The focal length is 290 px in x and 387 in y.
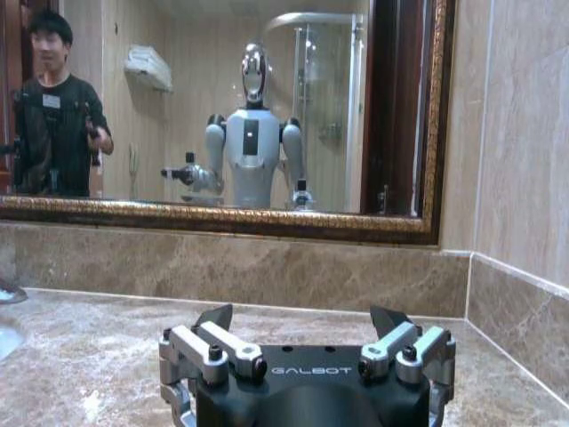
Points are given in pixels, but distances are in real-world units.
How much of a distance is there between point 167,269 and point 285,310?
0.985ft

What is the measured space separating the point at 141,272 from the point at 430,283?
694mm

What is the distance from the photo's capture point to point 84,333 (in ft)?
1.81

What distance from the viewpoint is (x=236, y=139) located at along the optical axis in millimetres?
1467

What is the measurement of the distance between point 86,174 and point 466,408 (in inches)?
77.38

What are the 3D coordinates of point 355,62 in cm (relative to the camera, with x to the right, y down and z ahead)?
(53.0, -90.5, 222.5)

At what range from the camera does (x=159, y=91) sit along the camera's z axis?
9.367ft

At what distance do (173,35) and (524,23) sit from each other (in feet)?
9.96

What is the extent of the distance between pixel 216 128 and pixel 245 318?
1.05m

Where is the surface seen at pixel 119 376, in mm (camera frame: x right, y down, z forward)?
(-255, 180, 440)

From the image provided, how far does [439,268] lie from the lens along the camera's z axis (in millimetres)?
664

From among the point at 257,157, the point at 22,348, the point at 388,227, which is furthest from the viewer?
the point at 257,157

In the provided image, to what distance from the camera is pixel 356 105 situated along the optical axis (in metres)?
2.13

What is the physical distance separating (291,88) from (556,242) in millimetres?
2724

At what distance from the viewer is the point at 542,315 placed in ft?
1.56

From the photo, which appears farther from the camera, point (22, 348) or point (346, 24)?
point (346, 24)

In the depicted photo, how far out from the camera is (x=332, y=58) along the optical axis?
2.40 m

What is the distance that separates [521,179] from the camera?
1.815 feet

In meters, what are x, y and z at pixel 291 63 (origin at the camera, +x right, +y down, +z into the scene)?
(0.045, -1.122, 2.781)

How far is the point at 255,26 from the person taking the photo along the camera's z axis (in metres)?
2.86

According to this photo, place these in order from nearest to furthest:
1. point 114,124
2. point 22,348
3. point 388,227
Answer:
point 22,348 → point 388,227 → point 114,124

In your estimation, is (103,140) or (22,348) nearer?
(22,348)

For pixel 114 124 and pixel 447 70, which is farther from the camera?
pixel 114 124
